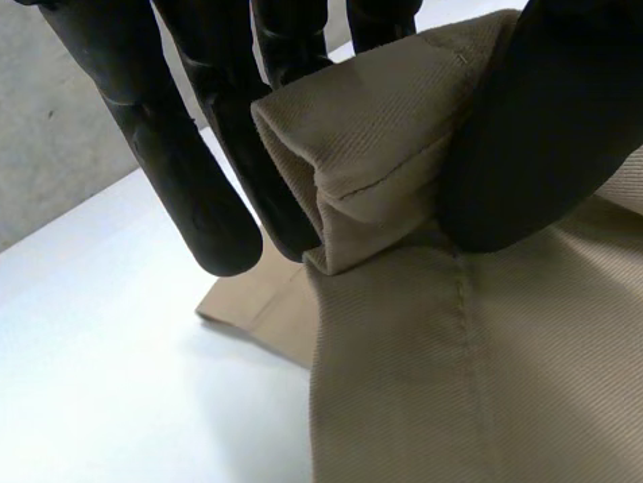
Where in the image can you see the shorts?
(541, 385)

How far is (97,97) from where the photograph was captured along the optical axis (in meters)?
0.65

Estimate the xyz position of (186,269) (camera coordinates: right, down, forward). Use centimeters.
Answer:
(-9.9, 2.1, 39.9)

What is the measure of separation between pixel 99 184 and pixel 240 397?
0.49 meters

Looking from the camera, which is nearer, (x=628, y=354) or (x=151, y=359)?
(x=628, y=354)

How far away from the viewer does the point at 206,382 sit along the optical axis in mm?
286

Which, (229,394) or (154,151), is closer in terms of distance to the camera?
(154,151)

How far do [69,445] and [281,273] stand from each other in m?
0.15

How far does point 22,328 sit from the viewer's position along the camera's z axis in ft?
1.43

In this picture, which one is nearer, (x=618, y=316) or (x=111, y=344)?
(x=618, y=316)

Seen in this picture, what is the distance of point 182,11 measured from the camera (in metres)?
0.12

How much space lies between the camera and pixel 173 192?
12.3 centimetres

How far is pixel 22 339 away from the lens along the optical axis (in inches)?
16.57

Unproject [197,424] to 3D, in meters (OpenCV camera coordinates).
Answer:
(-0.061, 0.091, 0.264)

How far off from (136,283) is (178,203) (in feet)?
1.02

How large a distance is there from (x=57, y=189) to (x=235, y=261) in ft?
1.99

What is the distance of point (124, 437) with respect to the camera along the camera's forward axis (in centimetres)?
27.9

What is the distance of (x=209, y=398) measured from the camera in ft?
0.90
